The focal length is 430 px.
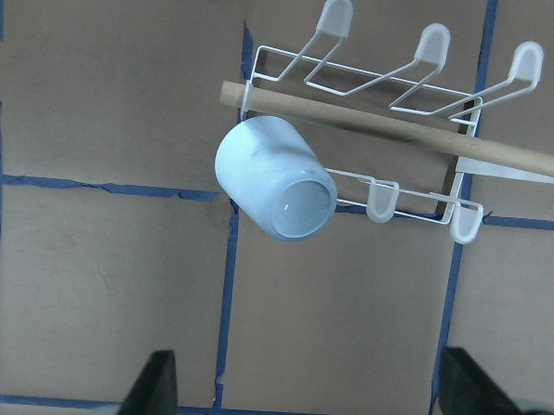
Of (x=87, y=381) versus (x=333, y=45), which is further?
(x=87, y=381)

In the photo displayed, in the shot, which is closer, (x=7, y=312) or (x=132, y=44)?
(x=132, y=44)

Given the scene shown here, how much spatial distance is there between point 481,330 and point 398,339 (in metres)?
0.094

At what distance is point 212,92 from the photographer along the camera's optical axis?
1.391 feet

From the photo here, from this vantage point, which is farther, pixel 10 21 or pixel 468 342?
pixel 468 342

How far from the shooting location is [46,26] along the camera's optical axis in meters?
0.407

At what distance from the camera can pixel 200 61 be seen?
0.419 metres

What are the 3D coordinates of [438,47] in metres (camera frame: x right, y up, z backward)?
(0.105, 0.104, -0.278)

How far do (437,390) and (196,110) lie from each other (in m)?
0.404

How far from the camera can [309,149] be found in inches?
12.12

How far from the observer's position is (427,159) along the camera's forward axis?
1.456 ft

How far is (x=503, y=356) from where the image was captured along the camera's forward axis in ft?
1.584

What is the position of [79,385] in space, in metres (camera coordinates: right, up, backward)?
(-0.214, -0.193, -0.467)

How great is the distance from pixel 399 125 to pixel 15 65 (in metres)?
0.371

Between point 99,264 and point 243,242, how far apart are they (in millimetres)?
150

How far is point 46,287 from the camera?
0.448m

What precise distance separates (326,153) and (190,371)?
0.909ft

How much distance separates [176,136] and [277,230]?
0.640 feet

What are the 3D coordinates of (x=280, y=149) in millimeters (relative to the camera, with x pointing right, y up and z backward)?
(2, 39, -291)

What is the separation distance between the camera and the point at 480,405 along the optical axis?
11.8 cm

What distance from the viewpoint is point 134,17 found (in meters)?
0.409
